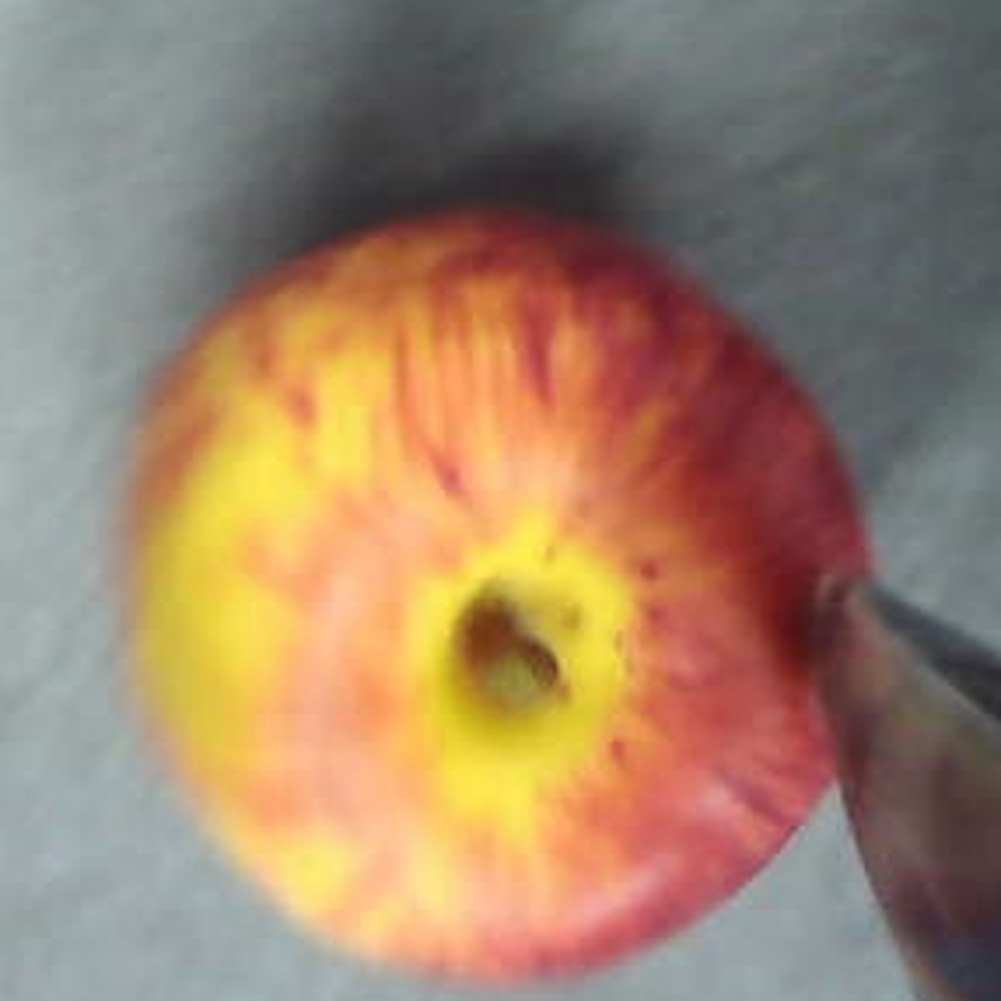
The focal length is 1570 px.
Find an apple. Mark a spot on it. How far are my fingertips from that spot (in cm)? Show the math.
Where the fingertips would meet: pixel (359, 621), depth ≈ 13.4 cm
Apple: pixel (491, 523), depth ≈ 13.1 cm
Ahead = object depth − fingertip depth = 13.1 − 13.4 = -0.3 cm
Right of the fingertips ≈ 1.1 cm
Down from the fingertips ≈ -0.9 cm
Straight-line distance = √(ahead² + right² + down²) = √((-0.3)² + 1.1² + (-0.9)²) = 1.5 cm
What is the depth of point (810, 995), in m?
0.204
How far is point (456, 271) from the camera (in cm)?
14.2
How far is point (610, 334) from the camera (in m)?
0.136
